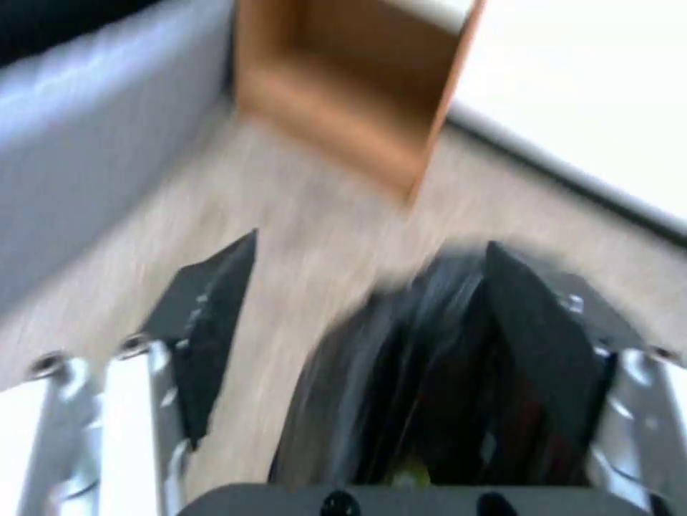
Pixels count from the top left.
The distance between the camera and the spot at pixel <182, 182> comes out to 61.1 cm.
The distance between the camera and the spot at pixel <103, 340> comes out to 42.9 cm.
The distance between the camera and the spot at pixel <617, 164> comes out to 81.9 cm.
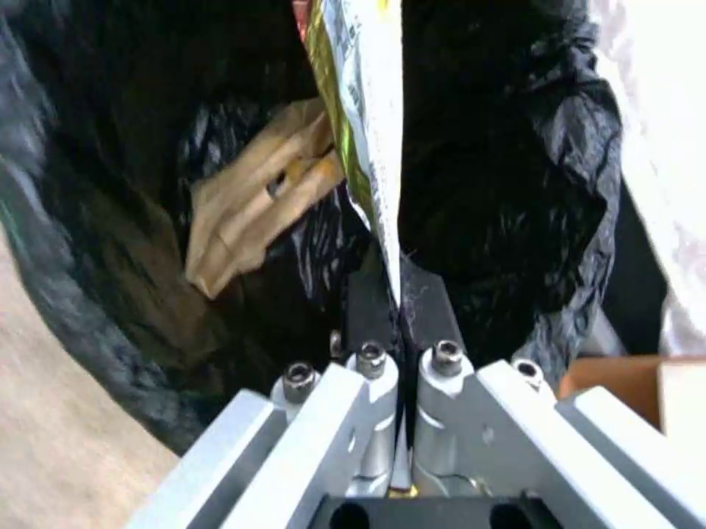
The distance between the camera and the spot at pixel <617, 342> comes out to 88.7 cm.
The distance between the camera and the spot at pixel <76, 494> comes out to 32.1 cm.
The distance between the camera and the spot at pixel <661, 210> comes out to 63.6 cm.
